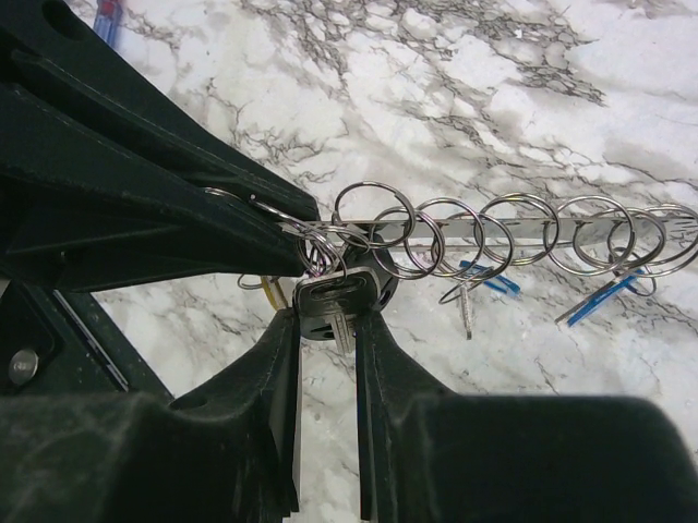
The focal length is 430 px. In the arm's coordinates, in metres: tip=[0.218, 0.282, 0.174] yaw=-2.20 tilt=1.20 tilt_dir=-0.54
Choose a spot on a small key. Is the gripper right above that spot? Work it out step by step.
Small key: at (333, 296)
Going straight down, the gripper lands at: (335, 320)
Error right in the image ≈ 0.006 m
Error up in the image ≈ 0.002 m
Image right, in the arm's axes = (cos(yaw), sin(yaw)) = (cos(-2.20), sin(-2.20)) = (-0.589, -0.808)
Image up, in the arm's axes = (-sin(yaw), cos(yaw)) = (0.808, -0.589)
Move = error right * image right + error up * image up = 0.006 * (-0.589, -0.808) + 0.002 * (0.808, -0.589) = (-0.002, -0.006) m
Goal = tip + move = (0.218, 0.282) + (-0.002, -0.006) = (0.216, 0.276) m
Length of the move = sqrt((-0.002)^2 + (-0.006)^2) = 0.006 m
Lined up (within 0.02 m)? 0.006 < 0.02, so yes
